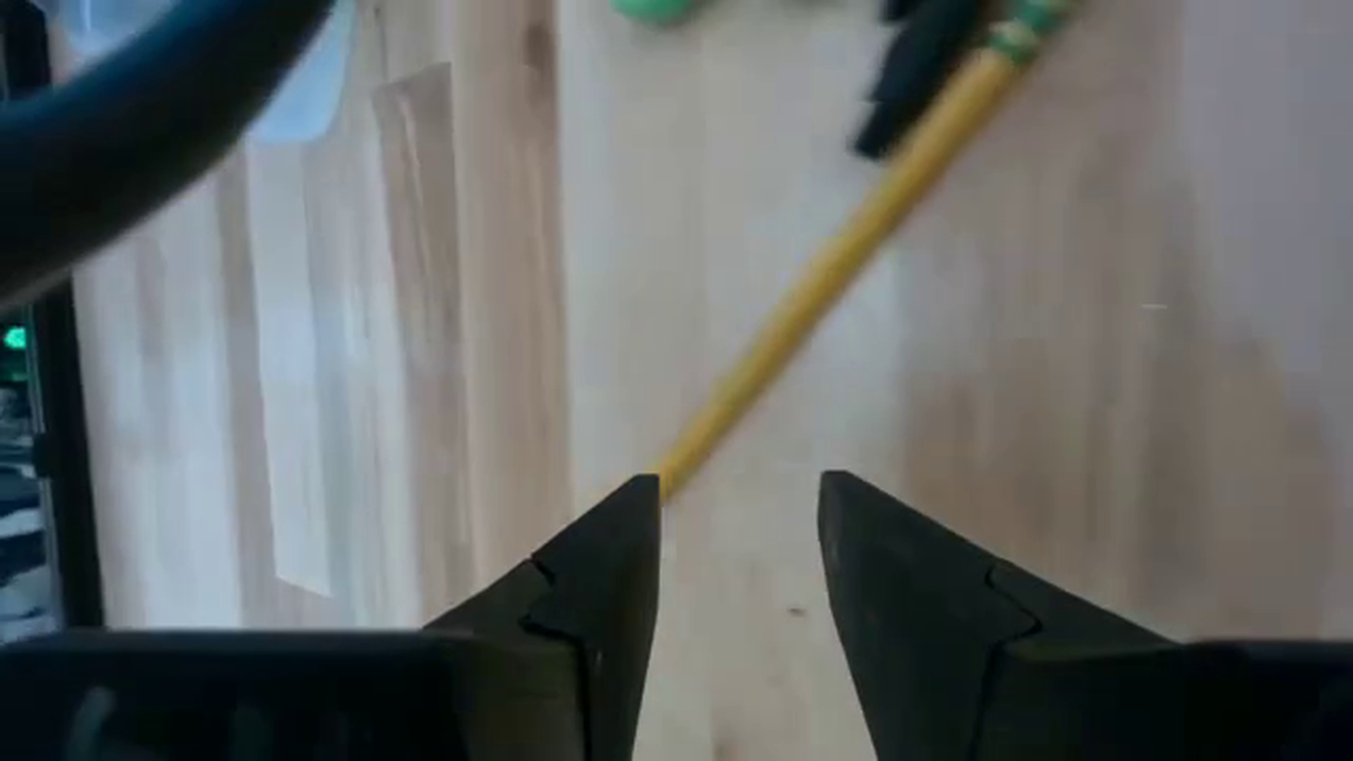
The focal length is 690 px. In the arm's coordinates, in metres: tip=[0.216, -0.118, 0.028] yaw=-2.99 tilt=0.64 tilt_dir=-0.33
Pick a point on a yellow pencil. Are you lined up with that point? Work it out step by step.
Yellow pencil: at (833, 267)
Spot straight below the gripper: (846, 462)
Gap right in the image ≈ -0.002 m
Gap up in the image ≈ 0.043 m
Image right, in the arm's axes = (cos(yaw), sin(yaw)) = (cos(-2.99), sin(-2.99)) = (-0.989, -0.151)
Image up, in the arm's axes = (-sin(yaw), cos(yaw)) = (0.151, -0.989)
Move = gap right × image right + gap up × image up = -0.002 × (-0.989, -0.151) + 0.043 × (0.151, -0.989) = (0.008, -0.042) m
Goal = tip + move = (0.216, -0.118) + (0.008, -0.042) = (0.224, -0.160) m
Length of the move = √(0.008² + (-0.042)²) = 0.043 m
Lined up (within 0.02 m)? 0.043 ≥ 0.02, so no
